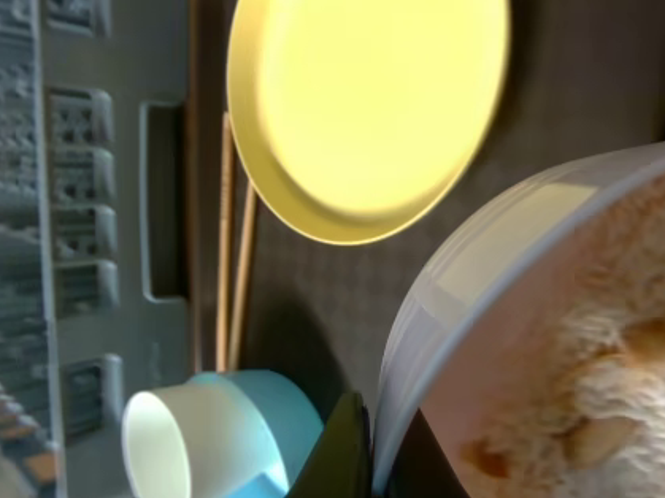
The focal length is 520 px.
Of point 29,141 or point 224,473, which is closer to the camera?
point 224,473

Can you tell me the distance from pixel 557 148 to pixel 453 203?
2.16 inches

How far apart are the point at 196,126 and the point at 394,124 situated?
187 millimetres

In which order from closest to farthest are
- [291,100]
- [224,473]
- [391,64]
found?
[391,64] → [224,473] → [291,100]

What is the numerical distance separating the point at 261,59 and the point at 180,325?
22.0 cm

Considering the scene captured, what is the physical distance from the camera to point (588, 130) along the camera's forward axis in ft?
0.643

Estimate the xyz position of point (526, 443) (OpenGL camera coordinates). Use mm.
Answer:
(51, -51, -131)

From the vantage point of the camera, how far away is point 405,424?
0.071 m

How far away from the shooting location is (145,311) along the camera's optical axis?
400mm

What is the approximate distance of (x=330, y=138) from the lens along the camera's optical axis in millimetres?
288

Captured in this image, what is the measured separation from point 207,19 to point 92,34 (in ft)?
0.245

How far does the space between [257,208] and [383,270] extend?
0.108 metres

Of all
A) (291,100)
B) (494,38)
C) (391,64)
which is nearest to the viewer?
(494,38)

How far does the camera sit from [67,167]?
1.161 ft

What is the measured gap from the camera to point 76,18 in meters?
0.342

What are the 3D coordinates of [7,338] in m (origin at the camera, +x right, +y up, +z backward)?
(-0.345, -0.095, -0.569)

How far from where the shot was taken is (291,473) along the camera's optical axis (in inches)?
11.03

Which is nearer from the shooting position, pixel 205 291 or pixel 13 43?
pixel 205 291

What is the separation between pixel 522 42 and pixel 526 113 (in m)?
0.030

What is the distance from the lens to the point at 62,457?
374mm

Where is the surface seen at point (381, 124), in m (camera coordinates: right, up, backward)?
(0.025, 0.064, -0.262)

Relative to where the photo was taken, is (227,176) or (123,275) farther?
(123,275)

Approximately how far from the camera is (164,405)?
0.924 ft
